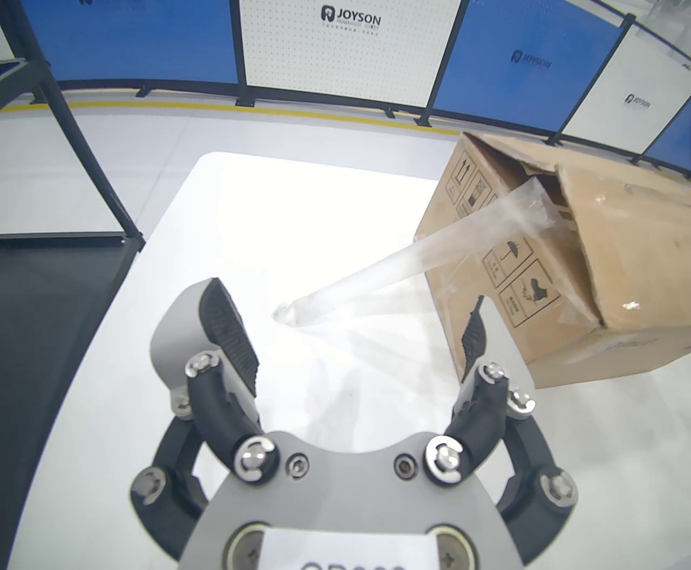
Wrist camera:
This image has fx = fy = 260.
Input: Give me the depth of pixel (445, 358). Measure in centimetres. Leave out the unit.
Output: 29.3
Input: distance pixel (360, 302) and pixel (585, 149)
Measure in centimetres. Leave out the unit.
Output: 351.5
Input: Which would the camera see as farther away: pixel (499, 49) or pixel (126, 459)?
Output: pixel (499, 49)
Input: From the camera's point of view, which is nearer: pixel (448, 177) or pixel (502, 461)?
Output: pixel (502, 461)
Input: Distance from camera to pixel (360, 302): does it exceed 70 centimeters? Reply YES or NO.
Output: NO
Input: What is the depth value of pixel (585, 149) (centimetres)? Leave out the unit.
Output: 246.3
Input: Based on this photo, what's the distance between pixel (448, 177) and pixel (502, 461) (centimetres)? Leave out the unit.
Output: 30.3
